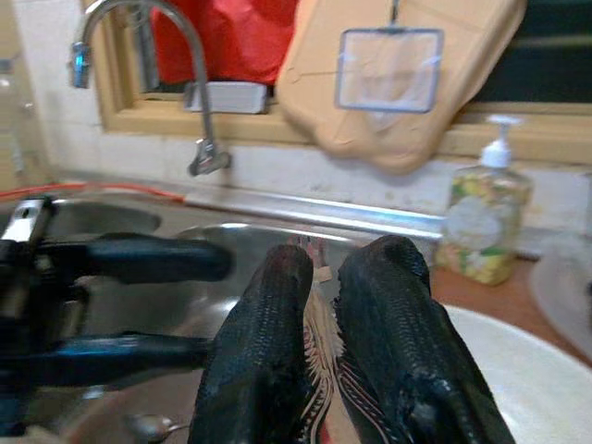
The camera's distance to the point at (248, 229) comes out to 56.8 cm.
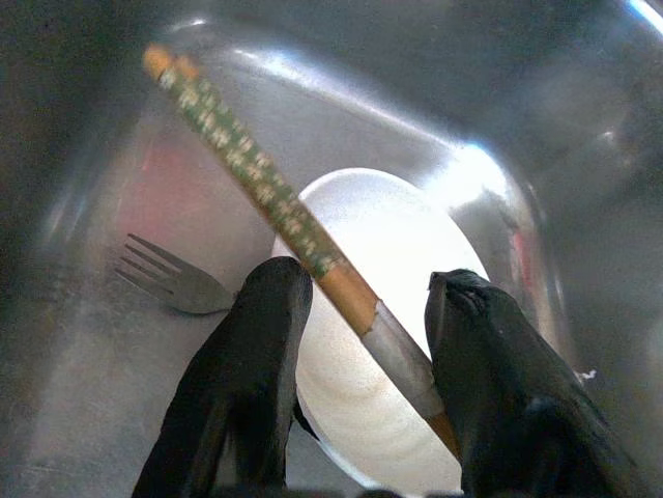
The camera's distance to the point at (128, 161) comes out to 19.8 cm.
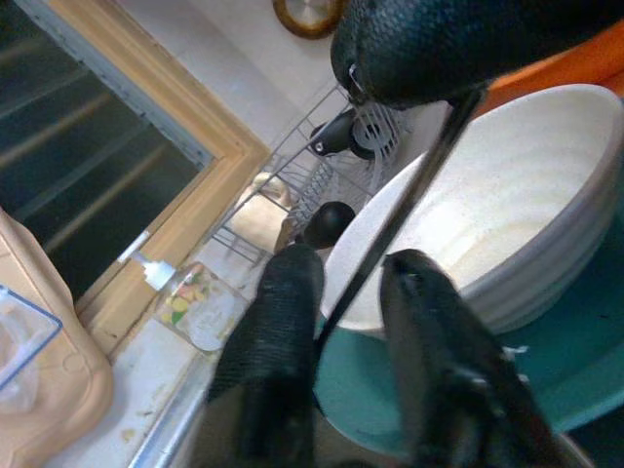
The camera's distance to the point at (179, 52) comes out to 69.7 cm.
